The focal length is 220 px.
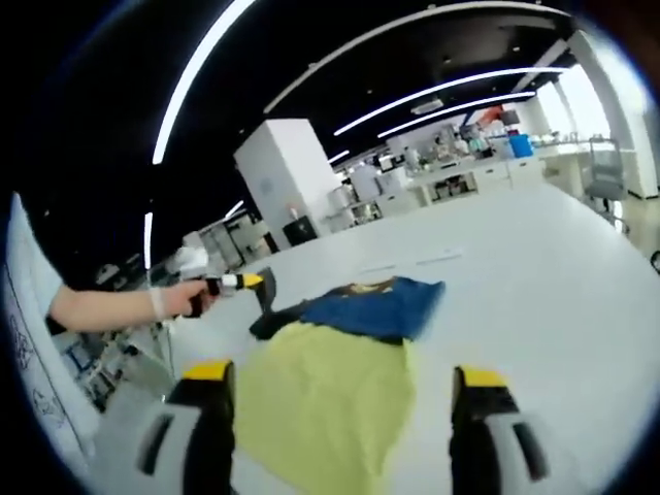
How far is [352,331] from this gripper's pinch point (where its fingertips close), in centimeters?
25.8

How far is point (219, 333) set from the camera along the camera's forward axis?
0.660 m

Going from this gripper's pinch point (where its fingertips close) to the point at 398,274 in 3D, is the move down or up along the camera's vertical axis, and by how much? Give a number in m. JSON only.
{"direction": "up", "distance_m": 0.034}

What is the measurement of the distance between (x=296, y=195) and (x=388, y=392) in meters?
3.021

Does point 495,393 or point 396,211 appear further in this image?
point 396,211

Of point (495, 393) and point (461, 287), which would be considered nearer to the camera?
point (495, 393)

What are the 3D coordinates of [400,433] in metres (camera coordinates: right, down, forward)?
(0.063, 0.175, 0.170)

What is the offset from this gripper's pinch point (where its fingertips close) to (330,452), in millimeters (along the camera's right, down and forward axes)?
(-22, 152, 48)

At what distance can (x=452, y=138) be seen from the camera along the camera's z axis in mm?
4838

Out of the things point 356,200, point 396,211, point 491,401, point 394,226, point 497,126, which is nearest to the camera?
point 491,401

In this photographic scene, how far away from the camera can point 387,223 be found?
104.3 centimetres

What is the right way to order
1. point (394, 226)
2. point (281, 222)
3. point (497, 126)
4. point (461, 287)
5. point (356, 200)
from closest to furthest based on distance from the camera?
point (461, 287) → point (394, 226) → point (356, 200) → point (281, 222) → point (497, 126)

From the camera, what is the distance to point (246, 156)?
2.974 meters

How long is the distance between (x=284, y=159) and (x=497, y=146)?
114.85 inches

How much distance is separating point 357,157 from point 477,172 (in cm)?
523.1

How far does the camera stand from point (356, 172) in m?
2.492

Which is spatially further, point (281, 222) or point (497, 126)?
point (497, 126)

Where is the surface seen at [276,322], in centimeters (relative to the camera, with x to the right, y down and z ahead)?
(-16.9, 15.0, 54.8)

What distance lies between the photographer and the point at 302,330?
45.1 cm

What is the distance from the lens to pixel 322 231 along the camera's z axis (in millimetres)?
3100

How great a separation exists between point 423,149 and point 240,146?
544.6cm

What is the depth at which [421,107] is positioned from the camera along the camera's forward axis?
464.5 cm

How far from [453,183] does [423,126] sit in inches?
109.58

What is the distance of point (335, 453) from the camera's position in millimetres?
173

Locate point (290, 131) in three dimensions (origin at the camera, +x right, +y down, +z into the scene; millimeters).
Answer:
(-787, -2113, 2870)

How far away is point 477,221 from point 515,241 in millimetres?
218

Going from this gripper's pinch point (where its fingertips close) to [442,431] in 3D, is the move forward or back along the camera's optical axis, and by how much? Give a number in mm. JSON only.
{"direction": "forward", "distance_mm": 24}
